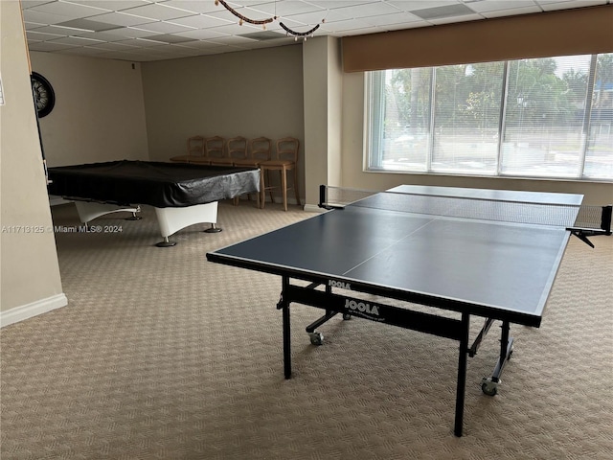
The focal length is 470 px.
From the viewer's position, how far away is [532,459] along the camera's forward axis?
1.92m

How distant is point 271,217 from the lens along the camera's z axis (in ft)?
22.1

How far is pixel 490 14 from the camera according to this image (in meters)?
5.28

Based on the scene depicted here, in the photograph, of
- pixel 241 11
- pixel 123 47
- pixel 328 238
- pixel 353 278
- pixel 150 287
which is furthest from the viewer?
pixel 123 47

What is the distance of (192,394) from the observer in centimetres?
241

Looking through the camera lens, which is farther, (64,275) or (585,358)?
(64,275)

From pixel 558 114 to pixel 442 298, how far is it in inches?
193

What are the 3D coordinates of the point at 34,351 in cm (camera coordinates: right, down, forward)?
(-166, 74, 289)

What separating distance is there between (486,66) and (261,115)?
3539 millimetres

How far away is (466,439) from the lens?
205 cm

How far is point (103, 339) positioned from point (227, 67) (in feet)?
19.6

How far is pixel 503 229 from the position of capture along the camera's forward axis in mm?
2660

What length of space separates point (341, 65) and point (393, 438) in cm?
574

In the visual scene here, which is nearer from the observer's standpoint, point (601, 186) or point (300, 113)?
point (601, 186)

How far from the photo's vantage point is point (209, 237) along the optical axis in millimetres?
5609

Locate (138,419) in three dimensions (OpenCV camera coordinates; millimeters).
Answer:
(-788, 887, 2211)

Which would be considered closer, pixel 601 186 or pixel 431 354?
pixel 431 354

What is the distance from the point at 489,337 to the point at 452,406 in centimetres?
85

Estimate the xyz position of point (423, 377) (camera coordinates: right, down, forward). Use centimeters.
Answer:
(63, 79, 255)

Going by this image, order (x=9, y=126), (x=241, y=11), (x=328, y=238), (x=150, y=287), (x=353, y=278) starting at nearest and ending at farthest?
1. (x=353, y=278)
2. (x=328, y=238)
3. (x=9, y=126)
4. (x=150, y=287)
5. (x=241, y=11)

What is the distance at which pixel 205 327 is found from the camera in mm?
3201

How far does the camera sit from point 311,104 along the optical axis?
6773 millimetres

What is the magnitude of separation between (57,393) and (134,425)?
1.86 ft
